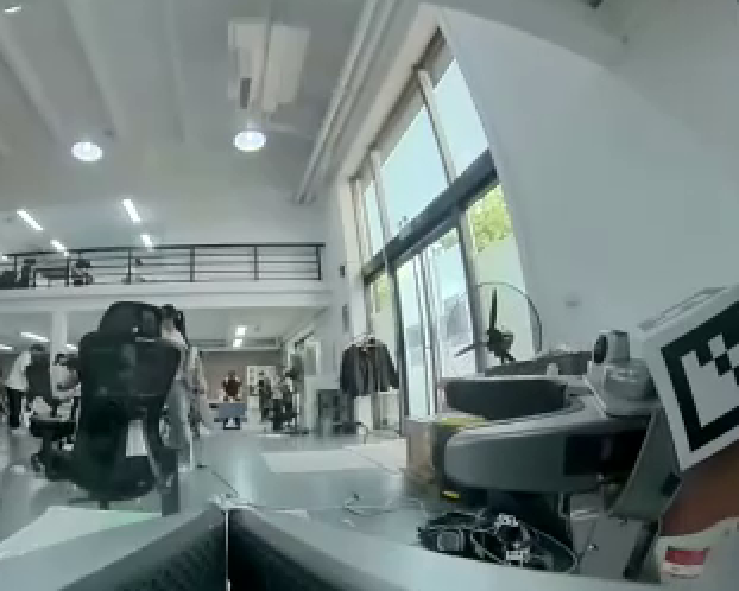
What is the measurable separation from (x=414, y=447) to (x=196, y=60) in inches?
245.35

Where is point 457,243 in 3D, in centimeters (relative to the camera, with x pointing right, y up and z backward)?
(102.4, 60.2, -442.5)

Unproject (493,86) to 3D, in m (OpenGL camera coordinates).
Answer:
(1.170, 1.801, -3.151)

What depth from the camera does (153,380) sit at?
137.5cm

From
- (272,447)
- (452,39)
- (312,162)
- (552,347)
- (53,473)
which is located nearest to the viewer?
(53,473)

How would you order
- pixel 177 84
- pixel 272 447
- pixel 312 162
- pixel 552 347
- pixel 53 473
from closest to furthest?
pixel 53 473
pixel 552 347
pixel 272 447
pixel 177 84
pixel 312 162

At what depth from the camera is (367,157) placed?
661.0 cm

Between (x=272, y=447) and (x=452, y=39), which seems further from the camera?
(x=272, y=447)

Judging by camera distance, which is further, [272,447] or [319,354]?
[319,354]

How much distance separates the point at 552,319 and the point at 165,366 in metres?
2.631

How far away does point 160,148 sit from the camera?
258.28 inches

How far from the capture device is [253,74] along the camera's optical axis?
4606 millimetres

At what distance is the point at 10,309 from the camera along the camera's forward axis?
447.7 centimetres

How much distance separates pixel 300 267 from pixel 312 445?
154.93 inches

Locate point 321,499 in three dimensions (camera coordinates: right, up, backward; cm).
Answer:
(-26.4, -148.7, -240.7)

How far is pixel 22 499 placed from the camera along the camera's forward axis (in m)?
1.400

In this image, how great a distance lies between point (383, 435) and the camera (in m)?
5.584

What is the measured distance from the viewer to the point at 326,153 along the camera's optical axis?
21.633 ft

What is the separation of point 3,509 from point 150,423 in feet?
4.609

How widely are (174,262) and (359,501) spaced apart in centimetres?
618.5

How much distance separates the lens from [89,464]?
3.383 ft

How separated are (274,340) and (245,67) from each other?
17.941 feet

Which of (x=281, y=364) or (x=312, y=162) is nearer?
(x=312, y=162)
